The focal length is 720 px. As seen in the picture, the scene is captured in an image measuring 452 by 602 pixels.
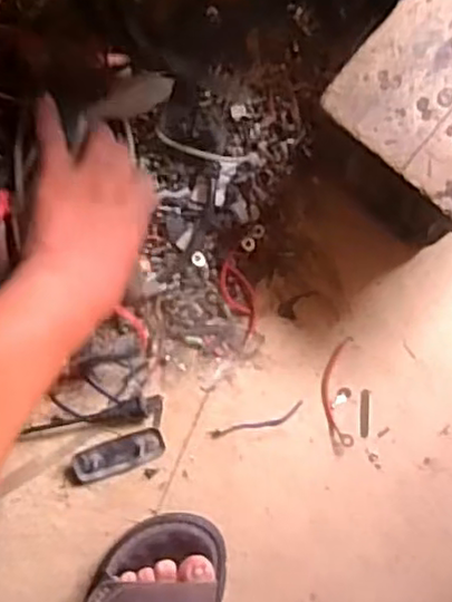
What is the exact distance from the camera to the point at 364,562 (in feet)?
2.164

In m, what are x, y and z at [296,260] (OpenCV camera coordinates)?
(0.064, -0.036, 0.672)

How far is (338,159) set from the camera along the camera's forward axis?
66.5 centimetres

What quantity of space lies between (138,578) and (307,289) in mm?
302

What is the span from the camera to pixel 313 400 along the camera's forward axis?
2.177 feet

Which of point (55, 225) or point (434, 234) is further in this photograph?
point (434, 234)

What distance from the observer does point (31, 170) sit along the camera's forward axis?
0.560 meters

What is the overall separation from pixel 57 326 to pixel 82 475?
240 millimetres

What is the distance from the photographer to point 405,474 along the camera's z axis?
2.175 ft

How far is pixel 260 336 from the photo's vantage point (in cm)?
66.6

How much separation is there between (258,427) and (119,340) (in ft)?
0.495

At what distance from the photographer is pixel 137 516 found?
0.658 metres

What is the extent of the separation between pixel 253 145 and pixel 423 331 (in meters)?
0.227

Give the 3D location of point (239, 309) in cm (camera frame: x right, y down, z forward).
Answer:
(1.2, 0.8, 66.1)

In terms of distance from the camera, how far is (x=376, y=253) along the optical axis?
667mm

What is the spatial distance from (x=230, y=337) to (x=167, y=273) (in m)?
0.081

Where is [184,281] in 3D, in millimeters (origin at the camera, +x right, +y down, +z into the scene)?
(-38, -17, 658)

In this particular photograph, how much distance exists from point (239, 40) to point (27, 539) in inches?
19.49

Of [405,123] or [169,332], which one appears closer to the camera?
[405,123]

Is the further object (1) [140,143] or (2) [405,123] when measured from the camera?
(1) [140,143]

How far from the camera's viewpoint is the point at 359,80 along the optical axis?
1.741 ft
